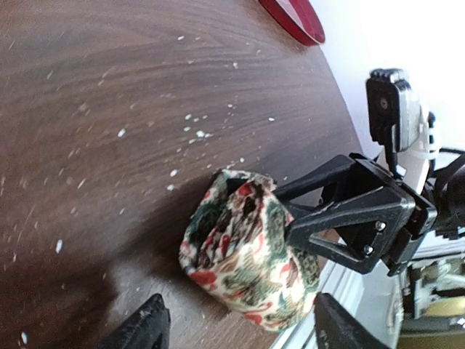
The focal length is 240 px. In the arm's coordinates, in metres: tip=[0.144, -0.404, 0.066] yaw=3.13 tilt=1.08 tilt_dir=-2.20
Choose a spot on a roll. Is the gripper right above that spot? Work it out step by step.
Roll: pixel (246, 270)
Where the gripper would land: (171, 294)
Gap right in the picture ≈ 0.013 m
Gap up in the picture ≈ 0.015 m
Picture right, in the arm's axes = (cos(yaw), sin(yaw)) = (cos(3.13), sin(3.13)) = (-1.000, 0.012)
Picture up, in the arm's axes = (-sin(yaw), cos(yaw)) = (-0.012, -1.000)
Move = gap right × picture right + gap up × picture up = 0.013 × (-1.000, 0.012) + 0.015 × (-0.012, -1.000) = (-0.013, -0.015) m
Goal = tip + move = (0.144, -0.404) + (-0.013, -0.015) = (0.131, -0.419) m
Length of the move = √((-0.013)² + (-0.015)²) = 0.01985 m
Lined up (within 0.02 m)? 0.01985 < 0.02, so yes
